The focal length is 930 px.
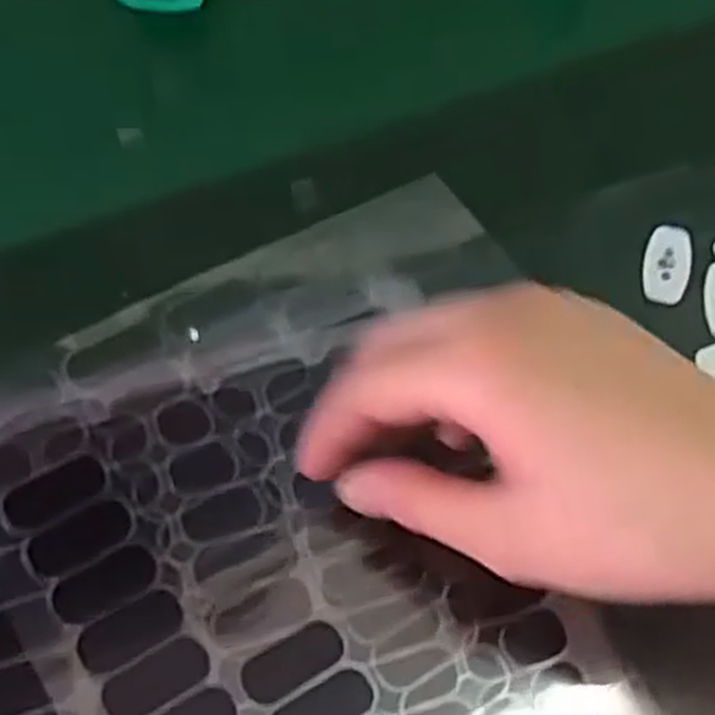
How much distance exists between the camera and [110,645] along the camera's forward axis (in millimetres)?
275

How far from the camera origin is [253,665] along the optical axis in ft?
0.884

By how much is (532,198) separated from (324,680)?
19.1 cm

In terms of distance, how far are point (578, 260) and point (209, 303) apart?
13.1 cm

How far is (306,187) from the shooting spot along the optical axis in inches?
14.14

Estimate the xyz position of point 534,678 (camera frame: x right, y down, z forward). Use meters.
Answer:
(0.052, 0.095, 0.263)

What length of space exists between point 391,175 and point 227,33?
10.1 cm

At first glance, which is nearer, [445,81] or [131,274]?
[131,274]

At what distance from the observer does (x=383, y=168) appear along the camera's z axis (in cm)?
36.6

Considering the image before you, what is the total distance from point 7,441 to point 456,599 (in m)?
0.146

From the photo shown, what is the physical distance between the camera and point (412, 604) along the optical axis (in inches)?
10.89

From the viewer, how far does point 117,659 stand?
273mm

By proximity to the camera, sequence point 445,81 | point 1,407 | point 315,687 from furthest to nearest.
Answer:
point 445,81, point 1,407, point 315,687

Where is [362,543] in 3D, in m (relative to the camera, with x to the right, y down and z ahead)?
(0.002, 0.058, 0.286)

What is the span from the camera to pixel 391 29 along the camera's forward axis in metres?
0.410

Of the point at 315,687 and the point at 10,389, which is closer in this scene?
the point at 315,687

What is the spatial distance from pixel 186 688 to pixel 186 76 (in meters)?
0.246

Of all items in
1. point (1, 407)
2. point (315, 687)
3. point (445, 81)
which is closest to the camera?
point (315, 687)

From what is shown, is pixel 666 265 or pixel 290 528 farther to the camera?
pixel 666 265

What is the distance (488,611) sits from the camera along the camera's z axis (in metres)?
0.274

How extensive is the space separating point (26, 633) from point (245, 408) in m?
0.091

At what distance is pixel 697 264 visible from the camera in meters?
0.336

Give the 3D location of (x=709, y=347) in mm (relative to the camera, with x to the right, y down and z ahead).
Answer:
(126, -4, 321)
